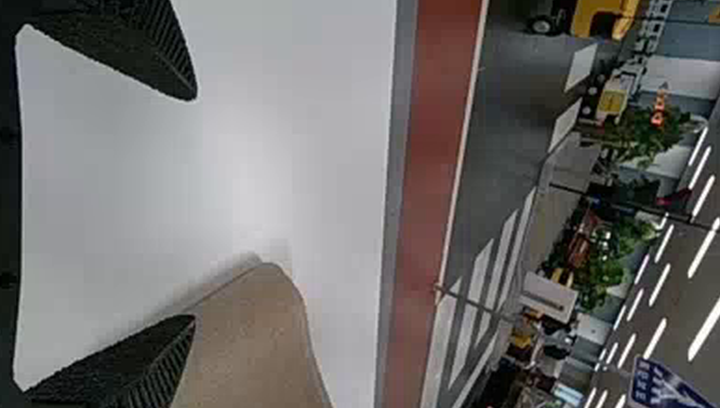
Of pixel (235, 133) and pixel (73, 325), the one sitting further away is pixel (235, 133).
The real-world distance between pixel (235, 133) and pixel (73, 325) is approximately 0.6 ft.
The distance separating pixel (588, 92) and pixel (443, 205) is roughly 20.9 ft.
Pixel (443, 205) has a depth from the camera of 10.5 ft.
